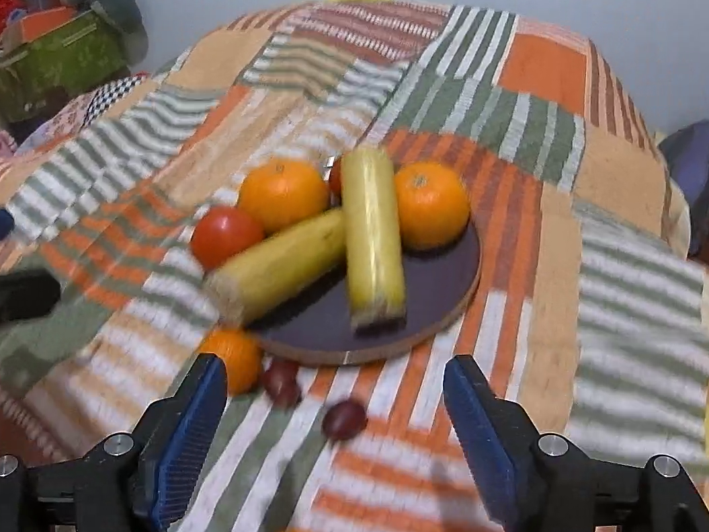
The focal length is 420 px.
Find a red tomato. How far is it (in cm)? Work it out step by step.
Pixel: (223, 233)
Edge pixels: (192, 251), (250, 215)
Size in pixels = √((250 − 192)² + (251 − 215)²) = 68 px
True size ≈ 4.4 cm
Depth = focal length × true size / size in pixels = 420 × 4.4 / 68 = 27.2 cm
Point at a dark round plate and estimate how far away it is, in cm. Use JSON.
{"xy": [309, 330], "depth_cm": 24.3}
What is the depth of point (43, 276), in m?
0.115
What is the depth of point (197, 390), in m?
0.097
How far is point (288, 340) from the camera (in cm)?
23.5
